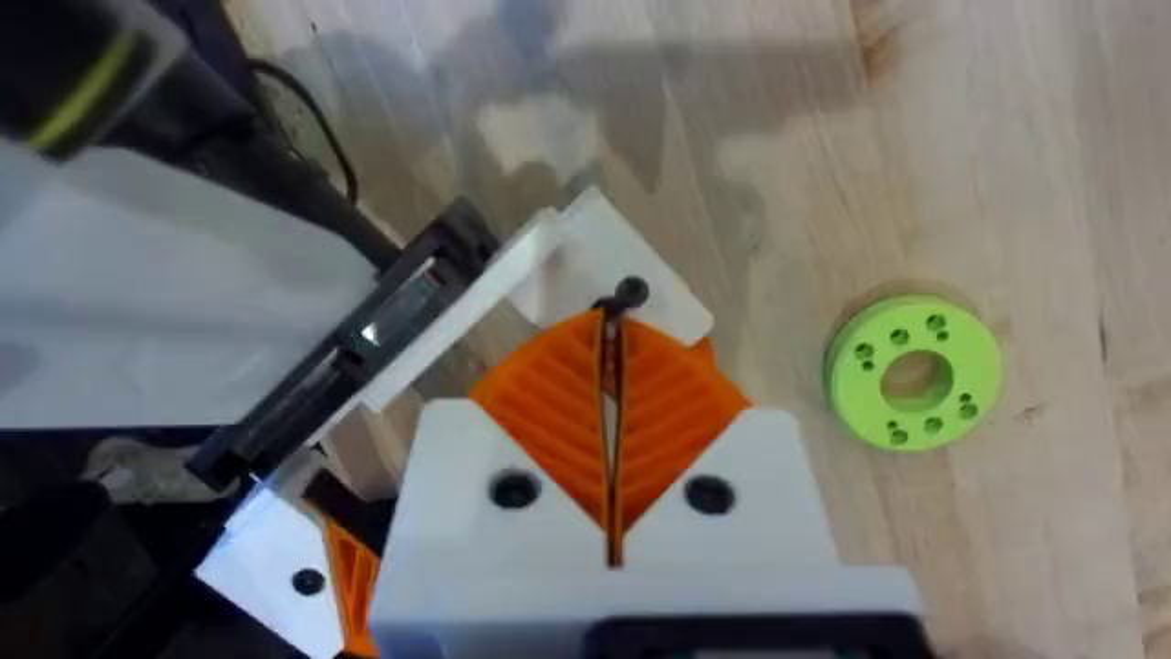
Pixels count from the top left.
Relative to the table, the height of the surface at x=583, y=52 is 0 centimeters.
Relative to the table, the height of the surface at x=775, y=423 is 24 centimeters.
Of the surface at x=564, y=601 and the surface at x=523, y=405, the surface at x=564, y=601 is higher.
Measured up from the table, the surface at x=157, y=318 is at 24 centimeters.
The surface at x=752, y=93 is 0 centimeters above the table.
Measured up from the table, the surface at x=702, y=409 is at 24 centimeters.
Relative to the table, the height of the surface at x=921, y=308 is 2 centimeters.
